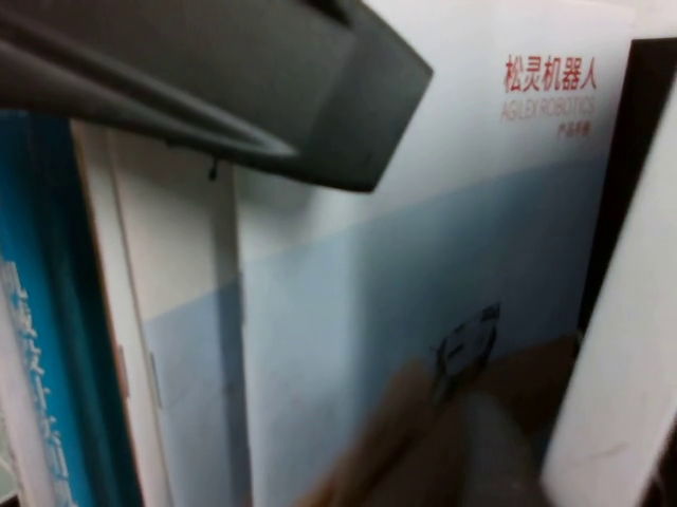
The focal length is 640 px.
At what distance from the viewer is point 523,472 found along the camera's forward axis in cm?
8.5

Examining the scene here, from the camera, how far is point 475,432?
96 millimetres

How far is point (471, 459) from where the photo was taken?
88 millimetres
